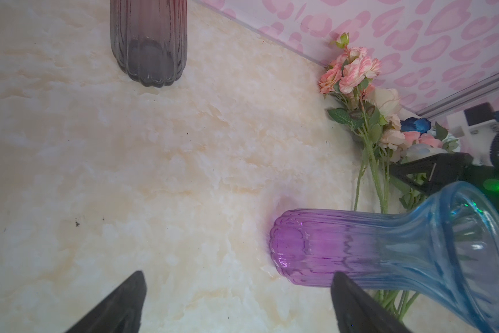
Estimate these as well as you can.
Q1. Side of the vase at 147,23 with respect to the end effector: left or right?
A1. Should be left.

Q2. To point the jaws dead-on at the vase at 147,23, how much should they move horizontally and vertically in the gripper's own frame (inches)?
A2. Move the gripper 4.0 in left and 5.2 in up.

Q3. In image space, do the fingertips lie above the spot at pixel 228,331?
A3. Yes.

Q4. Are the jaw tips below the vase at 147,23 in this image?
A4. Yes.

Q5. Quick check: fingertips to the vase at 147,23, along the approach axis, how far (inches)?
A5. Around 8.5 in forward.

